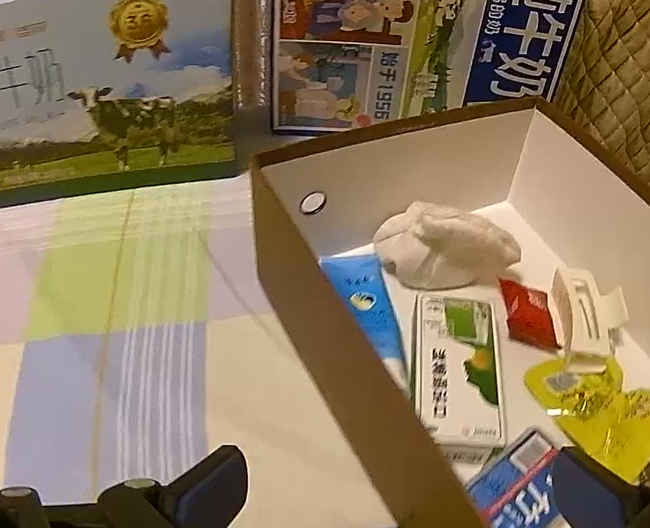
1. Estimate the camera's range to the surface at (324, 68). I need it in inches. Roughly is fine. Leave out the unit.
20
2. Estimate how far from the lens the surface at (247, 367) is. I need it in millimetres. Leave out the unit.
375
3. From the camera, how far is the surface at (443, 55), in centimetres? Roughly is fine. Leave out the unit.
48
